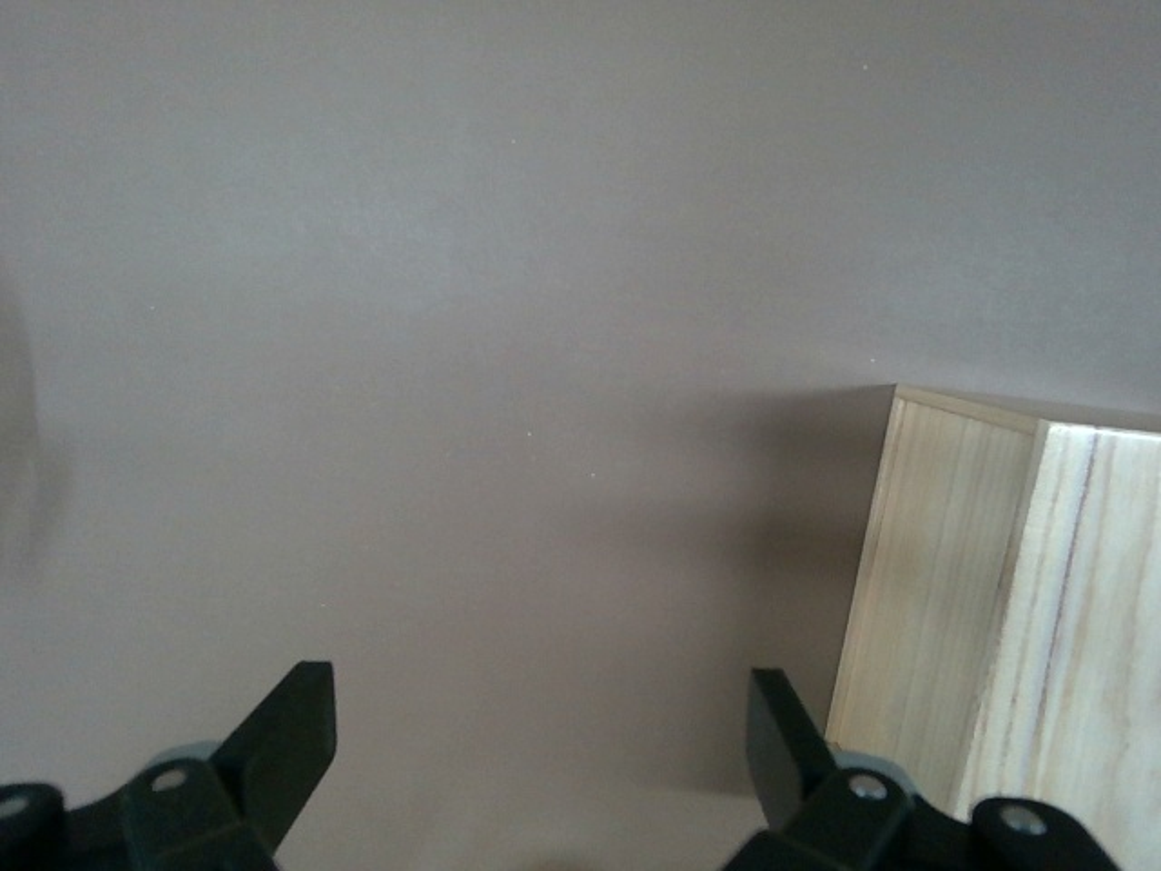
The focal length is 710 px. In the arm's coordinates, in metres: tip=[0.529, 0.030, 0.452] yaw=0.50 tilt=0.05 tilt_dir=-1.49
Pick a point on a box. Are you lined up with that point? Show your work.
Box: pixel (998, 619)
Going straight down, the gripper lands at: (586, 442)
Gap right in the image ≈ 0.252 m
Gap up in the image ≈ -0.084 m
Image right, in the arm's axes = (cos(yaw), sin(yaw)) = (cos(0.50), sin(0.50)) = (0.878, 0.479)
Image up, in the arm's axes = (-sin(yaw), cos(yaw)) = (-0.479, 0.878)
Move = gap right × image right + gap up × image up = 0.252 × (0.878, 0.479) + (-0.084) × (-0.479, 0.878) = (0.261, 0.047) m
New position = tip + move = (0.529, 0.030) + (0.261, 0.047) = (0.790, 0.077) m
Distance to move = √(0.261² + 0.047²) = 0.265 m
Lined up (within 0.02 m)? 0.265 ≥ 0.02, so no
